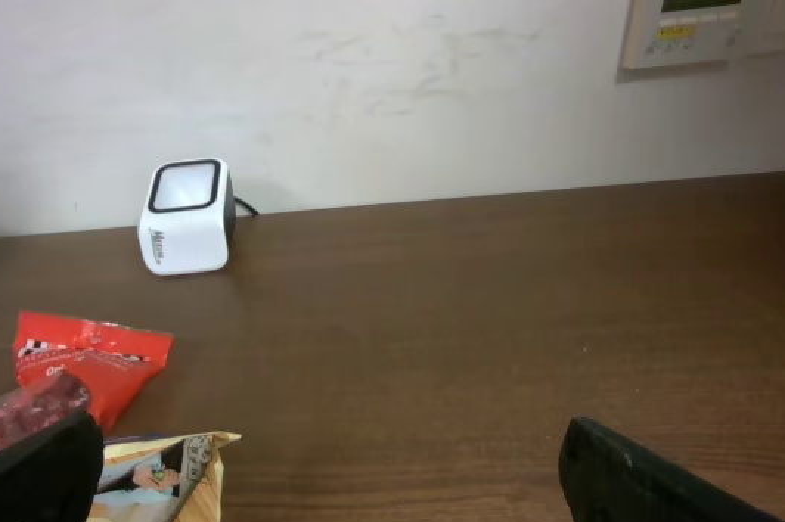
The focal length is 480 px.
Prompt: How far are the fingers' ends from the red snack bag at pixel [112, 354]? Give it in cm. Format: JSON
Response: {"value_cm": 30.5}

